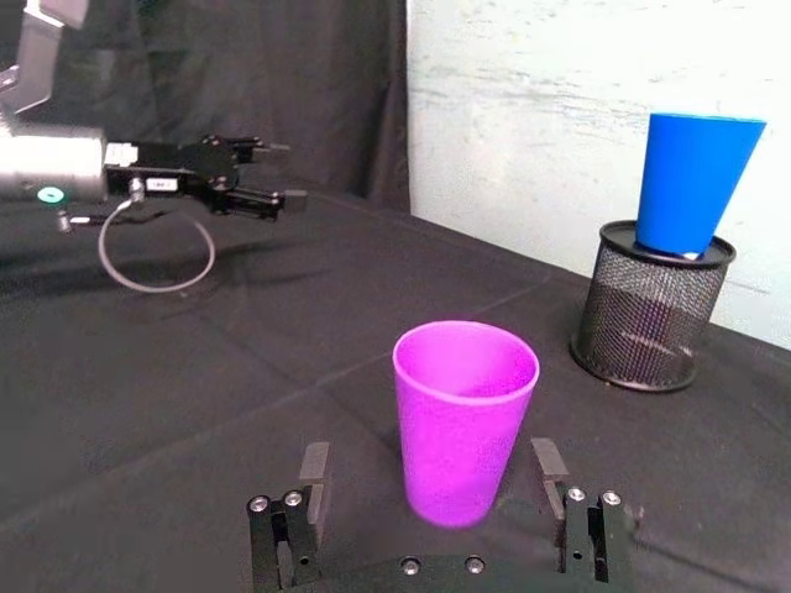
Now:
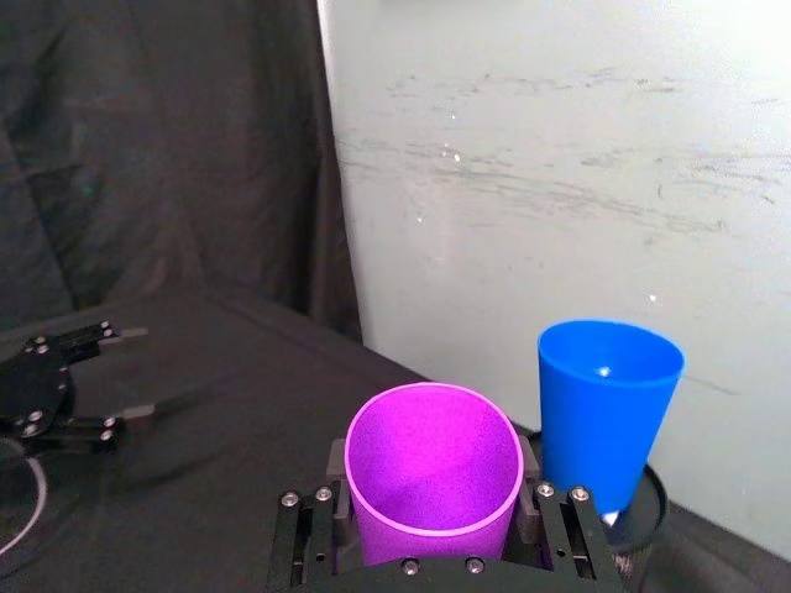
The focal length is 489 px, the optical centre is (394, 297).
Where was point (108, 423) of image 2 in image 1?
[274, 194]
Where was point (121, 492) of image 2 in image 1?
[254, 283]
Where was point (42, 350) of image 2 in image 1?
[215, 143]
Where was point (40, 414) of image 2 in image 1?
[225, 178]
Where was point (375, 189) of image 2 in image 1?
[439, 114]
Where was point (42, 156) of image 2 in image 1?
[161, 36]
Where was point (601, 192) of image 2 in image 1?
[662, 108]
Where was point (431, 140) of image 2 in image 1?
[503, 64]
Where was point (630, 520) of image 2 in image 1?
[704, 258]
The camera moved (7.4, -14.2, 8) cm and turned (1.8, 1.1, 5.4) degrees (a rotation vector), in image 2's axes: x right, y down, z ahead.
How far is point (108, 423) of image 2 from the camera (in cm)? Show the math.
Match in image 1: (274, 194)
Lens distortion: small
Without the rotation = (274, 194) rotated by (-1.8, -1.1, -5.4) degrees = (256, 222)
Shift in y = 222 - 423 = -201 px
Pixels from centre = 222 - 297 = -75 px
Depth = (focal length * move down - pixels from centre * move ahead) / shift = (489 * (-14.2) - (-75) * 8) / (-201) = (-6943.8 - (-600)) / (-201) = -6343.8 / (-201) = 31.6 cm
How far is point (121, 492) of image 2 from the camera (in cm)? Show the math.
Match in image 1: (254, 283)
Lens distortion: small
Without the rotation = (254, 283) rotated by (-1.8, -1.1, -5.4) degrees = (244, 312)
Shift in y = 312 - 492 = -180 px
Pixels from centre = 312 - 297 = 15 px
Depth = (focal length * move down - pixels from centre * move ahead) / shift = (489 * (-14.2) - 15 * 8) / (-180) = (-6943.8 - 120) / (-180) = -7063.8 / (-180) = 39.2 cm
